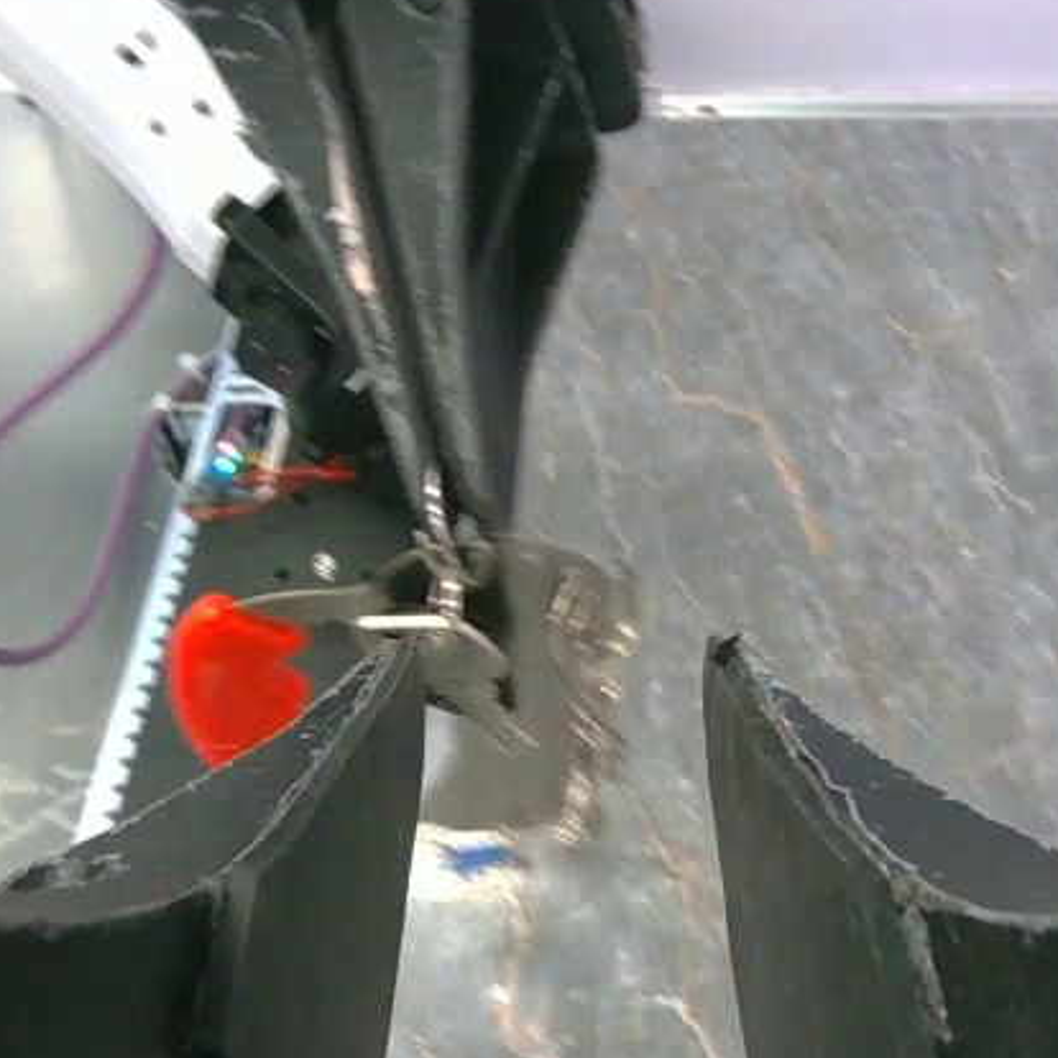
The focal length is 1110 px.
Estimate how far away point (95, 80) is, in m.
0.389
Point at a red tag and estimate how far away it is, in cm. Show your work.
Pixel: (238, 693)
Edges: (170, 683), (305, 676)
Size in the image = √((305 − 170)² + (683 − 676)²) = 135 px
Real size ≈ 2.7 cm
Distance = focal length × real size ÷ size in the image = 1110 × 2.7 ÷ 135 = 22.2 cm
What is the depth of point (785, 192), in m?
0.604
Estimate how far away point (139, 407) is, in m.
0.550
